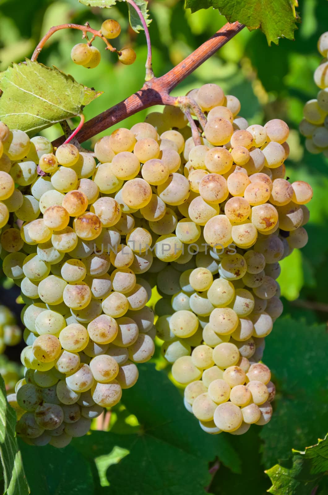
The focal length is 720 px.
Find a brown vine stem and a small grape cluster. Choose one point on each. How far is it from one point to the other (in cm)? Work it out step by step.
Brown vine stem: at (157, 86), depth ~ 33.6 cm
Small grape cluster: at (94, 53), depth ~ 32.7 cm
Gap in the image plane ~ 3.1 cm
Depth gap = 33.6 - 32.7 = 0.9 cm
Straight-line distance = sqrt(gap in the image plane**2 + depth gap**2) = sqrt(3.1**2 + 0.9**2) = 3.2 cm
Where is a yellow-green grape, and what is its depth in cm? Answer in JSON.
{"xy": [218, 231], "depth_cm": 31.5}
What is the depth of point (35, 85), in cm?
30.7
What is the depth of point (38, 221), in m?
0.302
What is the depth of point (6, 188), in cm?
29.1
